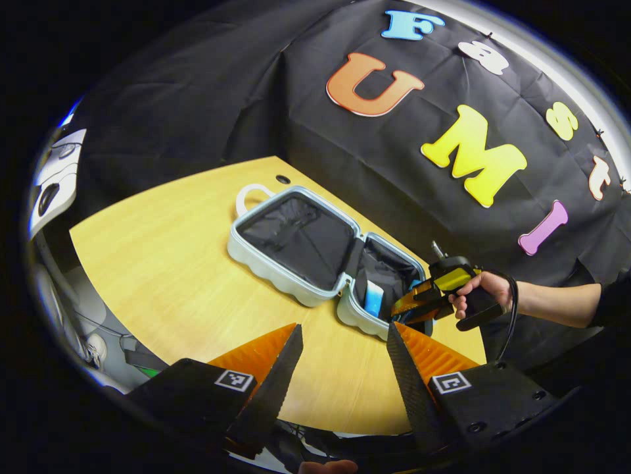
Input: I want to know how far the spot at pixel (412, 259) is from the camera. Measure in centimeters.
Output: 52.5 cm
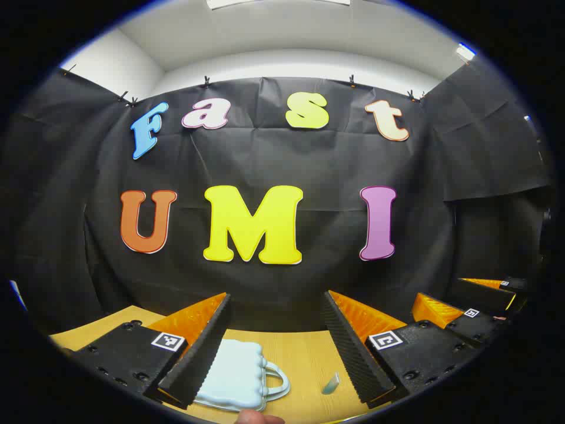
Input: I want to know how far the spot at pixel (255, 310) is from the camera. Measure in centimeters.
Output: 48.5 cm
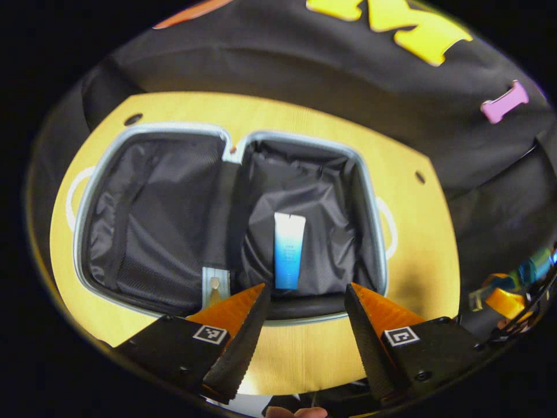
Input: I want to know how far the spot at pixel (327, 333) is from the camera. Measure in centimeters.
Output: 24.1 cm
